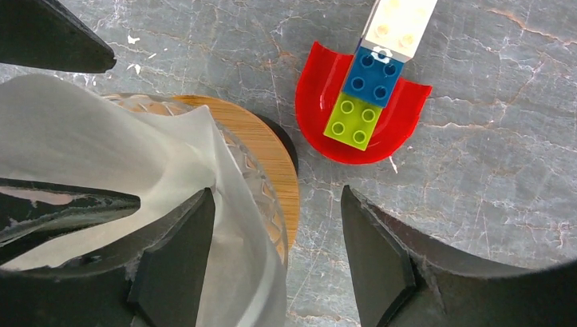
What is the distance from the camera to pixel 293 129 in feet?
0.969

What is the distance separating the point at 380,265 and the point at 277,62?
229 mm

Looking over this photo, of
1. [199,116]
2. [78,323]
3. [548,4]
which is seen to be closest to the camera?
[78,323]

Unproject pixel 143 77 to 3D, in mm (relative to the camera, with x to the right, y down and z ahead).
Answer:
(-128, -76, 298)

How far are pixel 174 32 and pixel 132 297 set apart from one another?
272 millimetres

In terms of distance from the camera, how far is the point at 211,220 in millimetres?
138

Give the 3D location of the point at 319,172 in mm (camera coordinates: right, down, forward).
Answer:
(27, 7, 299)

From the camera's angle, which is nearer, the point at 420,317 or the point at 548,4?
the point at 420,317

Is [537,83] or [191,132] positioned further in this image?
[537,83]

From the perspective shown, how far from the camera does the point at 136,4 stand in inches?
11.46

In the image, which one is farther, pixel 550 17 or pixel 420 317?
pixel 550 17

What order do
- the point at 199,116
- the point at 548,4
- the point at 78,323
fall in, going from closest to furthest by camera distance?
1. the point at 78,323
2. the point at 199,116
3. the point at 548,4

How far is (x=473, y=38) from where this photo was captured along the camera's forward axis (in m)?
0.279

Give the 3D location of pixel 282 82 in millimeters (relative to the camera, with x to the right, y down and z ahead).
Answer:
(-6, -68, 292)

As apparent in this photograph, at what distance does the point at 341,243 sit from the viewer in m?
0.305

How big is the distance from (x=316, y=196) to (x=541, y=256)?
197 mm

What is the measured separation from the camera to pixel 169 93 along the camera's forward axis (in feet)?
0.977

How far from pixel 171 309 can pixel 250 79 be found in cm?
23.0

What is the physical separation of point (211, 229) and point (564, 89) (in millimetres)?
303

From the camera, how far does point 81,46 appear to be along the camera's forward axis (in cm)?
12.8

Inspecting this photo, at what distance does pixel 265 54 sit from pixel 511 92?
8.07 inches

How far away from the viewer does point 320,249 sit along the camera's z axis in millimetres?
306

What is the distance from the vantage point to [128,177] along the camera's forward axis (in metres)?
0.125
